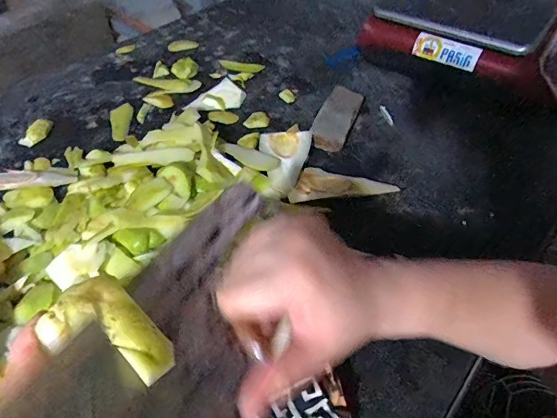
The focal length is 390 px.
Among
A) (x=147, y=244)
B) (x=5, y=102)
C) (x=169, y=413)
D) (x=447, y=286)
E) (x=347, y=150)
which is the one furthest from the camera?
(x=5, y=102)

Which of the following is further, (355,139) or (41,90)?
(41,90)

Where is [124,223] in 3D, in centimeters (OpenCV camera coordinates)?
(-15.7, 1.5, 39.8)

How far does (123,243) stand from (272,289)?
23.5 centimetres

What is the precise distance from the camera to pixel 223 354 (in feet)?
0.647

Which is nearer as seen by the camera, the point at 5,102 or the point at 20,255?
the point at 20,255

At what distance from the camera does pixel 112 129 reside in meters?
0.546

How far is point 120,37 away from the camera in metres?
1.797

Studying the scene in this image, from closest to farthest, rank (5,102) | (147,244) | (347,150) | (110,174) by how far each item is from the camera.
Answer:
(147,244)
(110,174)
(347,150)
(5,102)

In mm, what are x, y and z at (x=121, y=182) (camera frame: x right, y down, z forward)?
(-181, -31, 452)

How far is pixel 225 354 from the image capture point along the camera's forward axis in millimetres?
198

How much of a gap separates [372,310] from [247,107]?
0.437 m

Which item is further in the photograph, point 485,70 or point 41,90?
point 41,90

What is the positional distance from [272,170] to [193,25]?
0.427 m

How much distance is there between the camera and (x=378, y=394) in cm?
32.6

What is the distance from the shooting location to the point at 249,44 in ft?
2.327

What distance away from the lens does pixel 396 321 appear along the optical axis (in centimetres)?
25.8

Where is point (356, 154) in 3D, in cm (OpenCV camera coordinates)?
(10.4, -7.4, 52.6)

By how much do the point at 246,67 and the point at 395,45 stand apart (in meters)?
0.236

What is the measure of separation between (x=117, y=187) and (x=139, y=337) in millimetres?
315

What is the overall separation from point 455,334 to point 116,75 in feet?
1.984

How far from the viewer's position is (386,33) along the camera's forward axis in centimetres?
59.9

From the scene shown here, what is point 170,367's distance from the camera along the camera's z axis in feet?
0.569
